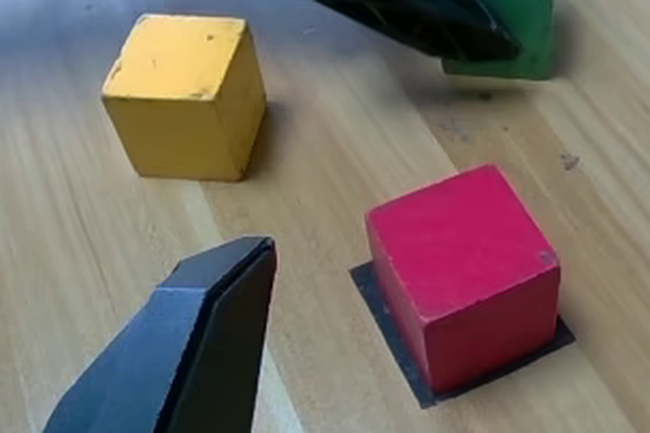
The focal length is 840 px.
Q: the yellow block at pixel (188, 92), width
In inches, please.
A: 2.3 inches
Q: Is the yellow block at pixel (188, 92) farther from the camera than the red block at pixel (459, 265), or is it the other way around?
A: The yellow block
